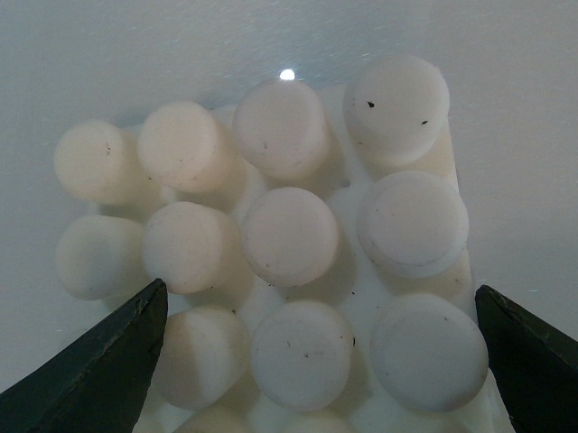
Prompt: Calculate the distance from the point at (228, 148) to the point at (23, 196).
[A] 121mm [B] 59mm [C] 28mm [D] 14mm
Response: A

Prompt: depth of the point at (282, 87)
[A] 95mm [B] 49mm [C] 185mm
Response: A

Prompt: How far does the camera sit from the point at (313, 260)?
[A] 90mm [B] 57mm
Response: A

